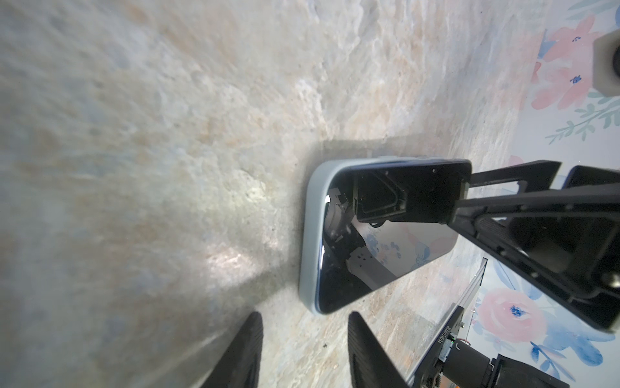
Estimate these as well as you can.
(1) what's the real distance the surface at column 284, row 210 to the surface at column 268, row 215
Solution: 0.8 centimeters.
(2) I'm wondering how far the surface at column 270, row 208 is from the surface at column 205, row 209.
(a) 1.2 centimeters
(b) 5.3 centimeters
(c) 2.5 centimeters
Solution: (c) 2.5 centimeters
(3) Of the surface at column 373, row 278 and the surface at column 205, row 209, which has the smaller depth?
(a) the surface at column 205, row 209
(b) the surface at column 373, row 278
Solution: (a) the surface at column 205, row 209
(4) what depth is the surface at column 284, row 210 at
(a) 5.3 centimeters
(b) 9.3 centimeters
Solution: (b) 9.3 centimeters
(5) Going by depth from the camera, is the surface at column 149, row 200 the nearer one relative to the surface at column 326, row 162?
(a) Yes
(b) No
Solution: (a) Yes
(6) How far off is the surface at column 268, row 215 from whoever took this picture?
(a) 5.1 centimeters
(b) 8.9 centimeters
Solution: (b) 8.9 centimeters
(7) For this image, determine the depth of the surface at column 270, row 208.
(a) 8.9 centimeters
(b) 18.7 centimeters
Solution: (a) 8.9 centimeters
